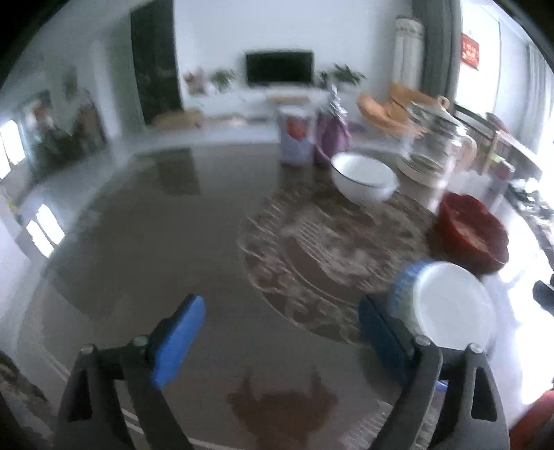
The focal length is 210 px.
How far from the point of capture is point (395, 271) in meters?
0.253

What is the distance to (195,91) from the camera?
89.49 inches

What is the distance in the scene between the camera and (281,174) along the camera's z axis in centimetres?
42.0

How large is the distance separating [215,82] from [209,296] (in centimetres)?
301.1

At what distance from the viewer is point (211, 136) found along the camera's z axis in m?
2.116

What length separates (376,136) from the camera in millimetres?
1886

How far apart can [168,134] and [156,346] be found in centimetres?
304.3

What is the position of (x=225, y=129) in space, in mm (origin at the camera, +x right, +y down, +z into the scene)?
(-639, -1267, 2225)

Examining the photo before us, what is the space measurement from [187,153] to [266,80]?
244.6 cm

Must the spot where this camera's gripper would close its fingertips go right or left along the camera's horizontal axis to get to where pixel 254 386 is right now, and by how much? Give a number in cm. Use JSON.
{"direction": "left", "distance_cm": 2.4}

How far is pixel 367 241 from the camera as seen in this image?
29.1 cm

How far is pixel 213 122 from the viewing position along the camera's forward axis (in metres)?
2.261

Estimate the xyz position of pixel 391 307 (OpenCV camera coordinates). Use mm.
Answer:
(103, 64, 171)

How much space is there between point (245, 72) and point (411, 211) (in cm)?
285.3

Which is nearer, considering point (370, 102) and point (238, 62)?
point (370, 102)

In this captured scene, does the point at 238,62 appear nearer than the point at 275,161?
No

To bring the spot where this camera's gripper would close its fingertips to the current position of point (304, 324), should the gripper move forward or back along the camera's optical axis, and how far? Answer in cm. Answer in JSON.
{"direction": "forward", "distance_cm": 8.0}

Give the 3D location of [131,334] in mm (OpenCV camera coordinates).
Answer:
(-178, 116, 190)

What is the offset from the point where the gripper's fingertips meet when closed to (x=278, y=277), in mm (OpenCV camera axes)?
(-2, 13, 122)

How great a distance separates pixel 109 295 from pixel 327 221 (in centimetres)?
34.6

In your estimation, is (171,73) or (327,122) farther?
(171,73)

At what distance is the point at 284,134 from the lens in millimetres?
397

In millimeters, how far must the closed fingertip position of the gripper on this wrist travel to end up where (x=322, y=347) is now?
107

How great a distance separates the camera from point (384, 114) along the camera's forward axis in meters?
1.568

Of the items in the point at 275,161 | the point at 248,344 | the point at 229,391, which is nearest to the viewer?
the point at 229,391

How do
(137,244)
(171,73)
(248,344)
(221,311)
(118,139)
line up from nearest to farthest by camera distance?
(248,344) → (221,311) → (137,244) → (171,73) → (118,139)

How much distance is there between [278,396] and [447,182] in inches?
24.25
